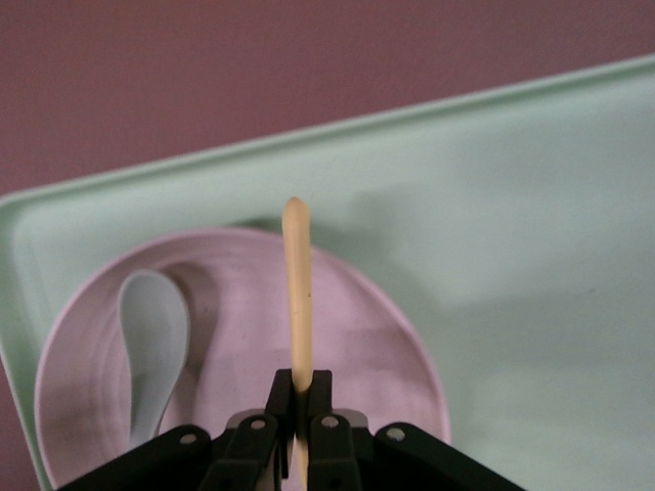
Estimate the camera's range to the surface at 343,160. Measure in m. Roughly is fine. 0.19 m
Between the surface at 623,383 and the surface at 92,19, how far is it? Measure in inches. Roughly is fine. 12 in
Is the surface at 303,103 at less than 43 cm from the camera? yes
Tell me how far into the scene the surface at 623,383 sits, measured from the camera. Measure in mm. 187 mm
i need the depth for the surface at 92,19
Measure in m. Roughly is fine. 0.19 m
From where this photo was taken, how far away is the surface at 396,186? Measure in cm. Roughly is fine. 19 cm
